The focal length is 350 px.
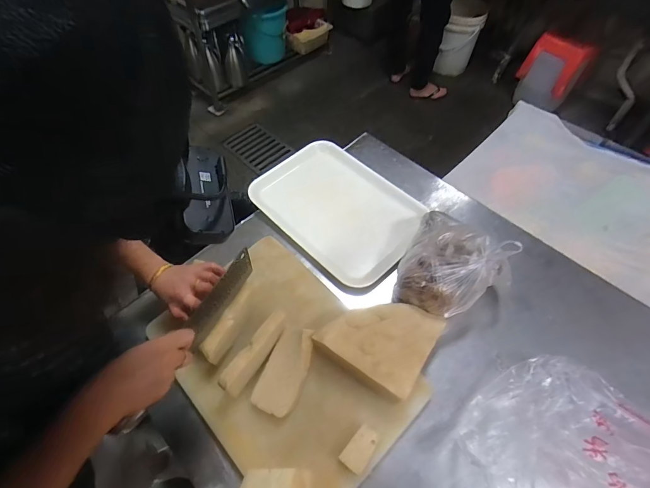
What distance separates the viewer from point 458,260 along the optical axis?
0.61 m

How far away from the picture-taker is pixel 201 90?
7.080 feet

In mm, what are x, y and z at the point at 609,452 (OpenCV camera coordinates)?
(404, 296, 502)

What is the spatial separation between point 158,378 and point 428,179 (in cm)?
70.5

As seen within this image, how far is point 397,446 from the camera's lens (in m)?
0.56

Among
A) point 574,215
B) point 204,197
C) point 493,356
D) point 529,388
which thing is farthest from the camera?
point 574,215

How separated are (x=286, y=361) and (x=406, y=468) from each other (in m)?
0.25

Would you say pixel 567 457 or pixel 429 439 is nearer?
pixel 567 457

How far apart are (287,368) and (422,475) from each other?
26.4 cm

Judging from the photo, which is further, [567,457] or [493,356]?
[493,356]

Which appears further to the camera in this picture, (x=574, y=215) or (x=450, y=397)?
(x=574, y=215)

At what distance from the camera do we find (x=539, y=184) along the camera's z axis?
40.12 inches

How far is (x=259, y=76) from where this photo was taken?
7.266 ft

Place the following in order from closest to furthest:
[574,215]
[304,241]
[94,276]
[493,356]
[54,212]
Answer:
1. [54,212]
2. [94,276]
3. [493,356]
4. [304,241]
5. [574,215]

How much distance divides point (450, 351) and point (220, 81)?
2.10 metres

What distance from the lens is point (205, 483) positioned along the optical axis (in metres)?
0.54

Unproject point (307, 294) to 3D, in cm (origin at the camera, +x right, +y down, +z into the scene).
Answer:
(-3.3, 9.8, 69.0)

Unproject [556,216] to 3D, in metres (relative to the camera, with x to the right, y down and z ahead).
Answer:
(0.647, -0.077, 0.986)

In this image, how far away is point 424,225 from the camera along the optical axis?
2.270 feet

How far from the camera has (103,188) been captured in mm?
244

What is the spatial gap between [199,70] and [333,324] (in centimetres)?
204.0

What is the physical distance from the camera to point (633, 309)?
0.66 metres

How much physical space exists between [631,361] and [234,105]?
224.1 centimetres
